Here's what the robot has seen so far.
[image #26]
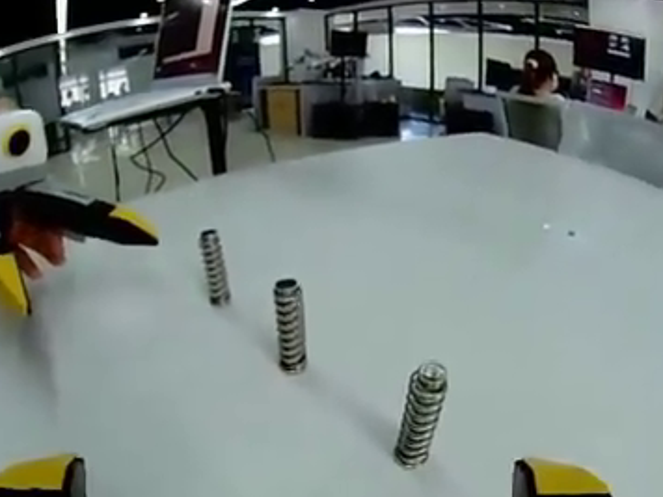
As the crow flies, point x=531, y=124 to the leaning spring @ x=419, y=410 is 2135 millimetres.
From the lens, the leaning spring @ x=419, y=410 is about 147 millimetres away.
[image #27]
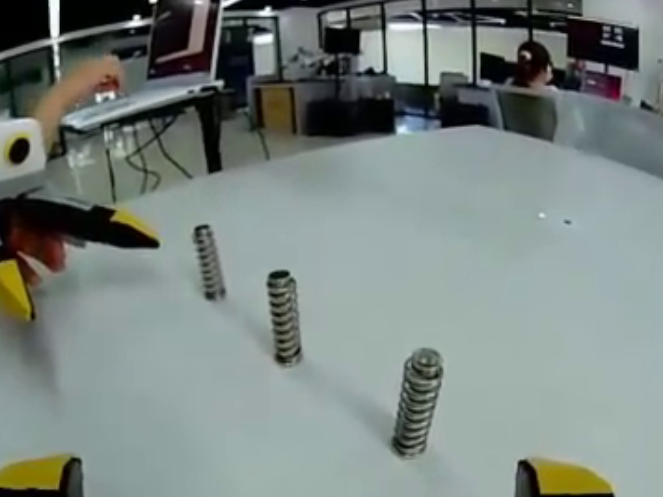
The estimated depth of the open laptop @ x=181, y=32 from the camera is 676 millimetres.
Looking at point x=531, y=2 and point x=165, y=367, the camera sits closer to point x=165, y=367.
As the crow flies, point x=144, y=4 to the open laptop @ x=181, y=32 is 5420 millimetres.
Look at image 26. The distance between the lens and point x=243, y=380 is 219 millimetres.
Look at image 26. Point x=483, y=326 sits 265 millimetres from the camera.
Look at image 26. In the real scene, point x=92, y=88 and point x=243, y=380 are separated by 5938 millimetres, point to point.
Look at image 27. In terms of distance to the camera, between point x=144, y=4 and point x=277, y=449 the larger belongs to point x=144, y=4.
